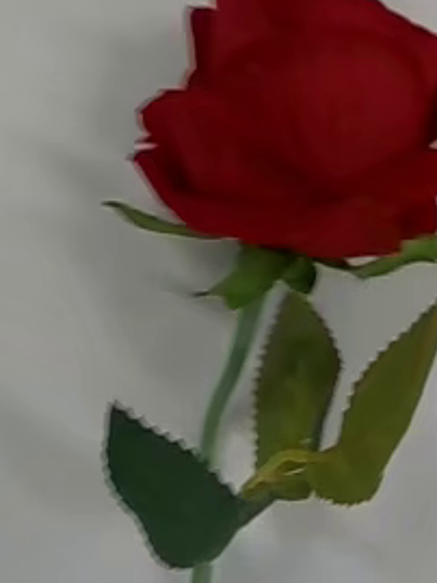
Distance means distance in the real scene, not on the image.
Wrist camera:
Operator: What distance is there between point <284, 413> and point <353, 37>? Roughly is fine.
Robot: About 0.10 m, straight-line.
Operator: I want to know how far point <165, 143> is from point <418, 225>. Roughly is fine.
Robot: I get 0.06 m.
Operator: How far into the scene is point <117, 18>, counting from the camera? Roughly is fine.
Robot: I'd estimate 0.25 m.
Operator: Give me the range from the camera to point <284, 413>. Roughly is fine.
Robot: About 0.24 m.
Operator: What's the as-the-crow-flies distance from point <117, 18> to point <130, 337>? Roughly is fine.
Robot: Roughly 0.10 m.
